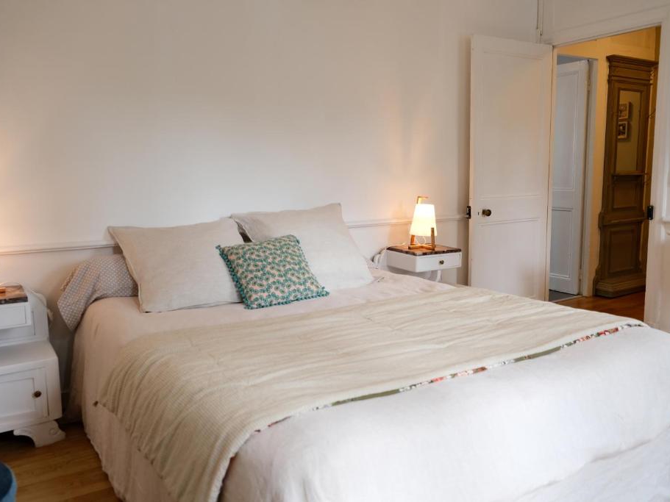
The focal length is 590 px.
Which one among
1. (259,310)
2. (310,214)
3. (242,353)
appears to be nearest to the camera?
(242,353)

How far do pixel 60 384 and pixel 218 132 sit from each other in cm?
161

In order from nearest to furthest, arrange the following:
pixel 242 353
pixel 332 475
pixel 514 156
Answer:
pixel 332 475 < pixel 242 353 < pixel 514 156

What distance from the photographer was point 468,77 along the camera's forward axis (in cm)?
440

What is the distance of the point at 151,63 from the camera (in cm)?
319

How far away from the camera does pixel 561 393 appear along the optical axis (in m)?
1.76

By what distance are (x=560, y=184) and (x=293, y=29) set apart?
10.6ft

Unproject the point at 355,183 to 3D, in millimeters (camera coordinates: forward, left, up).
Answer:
(3966, -139, 457)

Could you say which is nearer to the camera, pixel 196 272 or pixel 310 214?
pixel 196 272

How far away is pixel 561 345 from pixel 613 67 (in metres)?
4.27

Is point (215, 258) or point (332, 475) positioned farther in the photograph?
point (215, 258)

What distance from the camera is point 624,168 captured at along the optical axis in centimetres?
561

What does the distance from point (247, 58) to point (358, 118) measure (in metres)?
0.86

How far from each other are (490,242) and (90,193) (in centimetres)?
282

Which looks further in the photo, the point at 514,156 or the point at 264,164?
the point at 514,156

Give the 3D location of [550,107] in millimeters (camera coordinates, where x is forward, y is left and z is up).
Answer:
(4655, -1708, 1137)

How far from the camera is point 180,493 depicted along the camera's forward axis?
1.57 m

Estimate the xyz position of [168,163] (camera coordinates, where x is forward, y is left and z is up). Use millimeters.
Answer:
(3286, 928, 489)

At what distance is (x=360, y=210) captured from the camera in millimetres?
4015

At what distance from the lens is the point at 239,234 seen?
323cm

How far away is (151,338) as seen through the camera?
2215mm

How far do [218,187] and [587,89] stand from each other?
3.72m

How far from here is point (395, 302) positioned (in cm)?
271
